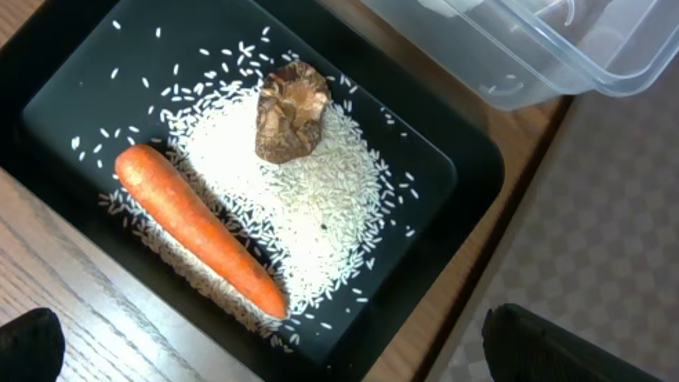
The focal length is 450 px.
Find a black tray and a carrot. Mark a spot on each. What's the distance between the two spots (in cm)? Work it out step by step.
Black tray: at (43, 97), depth ≈ 28.4 cm
Carrot: at (156, 186), depth ≈ 25.3 cm
Offset across the image ≈ 9.8 cm
Depth offset = 28.4 - 25.3 = 3.1 cm
Total distance = √(offset across the image² + depth offset²) = √(9.8² + 3.1²) = 10.3 cm
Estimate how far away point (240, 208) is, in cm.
28.3
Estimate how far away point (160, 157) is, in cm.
26.0
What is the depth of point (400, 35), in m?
0.302
